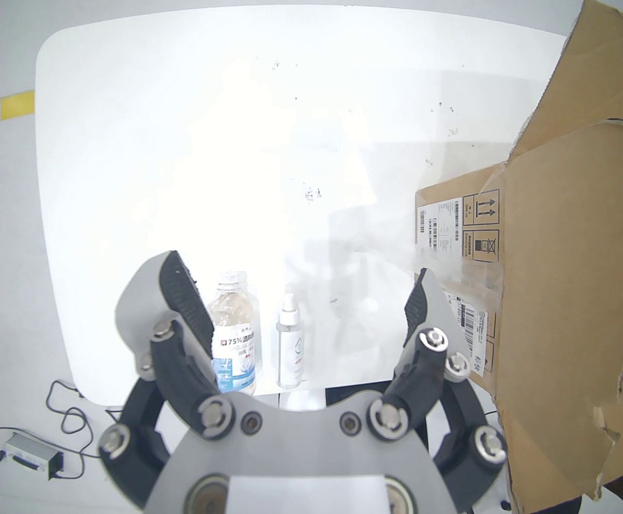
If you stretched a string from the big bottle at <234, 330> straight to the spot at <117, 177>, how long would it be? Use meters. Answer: Approx. 0.279 m.
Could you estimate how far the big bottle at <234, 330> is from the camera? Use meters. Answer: Approx. 0.302 m.
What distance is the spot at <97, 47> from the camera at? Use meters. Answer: Approx. 0.303 m.
